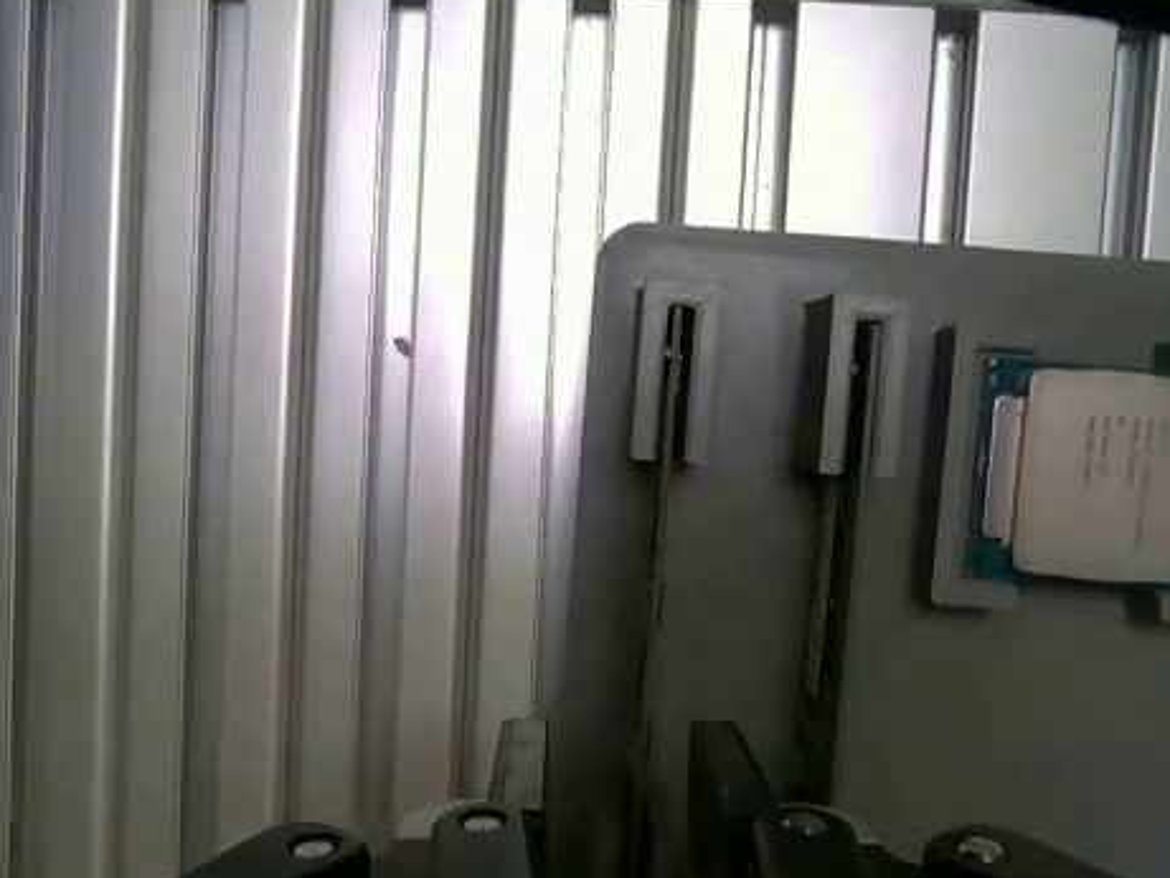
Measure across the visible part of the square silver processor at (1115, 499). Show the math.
Real size ≈ 4.2 cm
Edges: (1112, 582), (1121, 374)
Size in pixels = sqrt((1121 - 1112)^2 + (582 - 374)^2) = 208 px
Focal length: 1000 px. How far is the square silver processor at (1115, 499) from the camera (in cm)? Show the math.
Distance = focal length * real size / size in pixels = 1000 * 4.2 / 208 = 20.2 cm
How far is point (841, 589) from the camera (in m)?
0.201
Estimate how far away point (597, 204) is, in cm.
22.1
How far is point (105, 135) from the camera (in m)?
0.223
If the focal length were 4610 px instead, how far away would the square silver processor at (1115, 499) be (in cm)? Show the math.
Distance = focal length * real size / size in pixels = 4610 * 4.2 / 208 = 93.1 cm
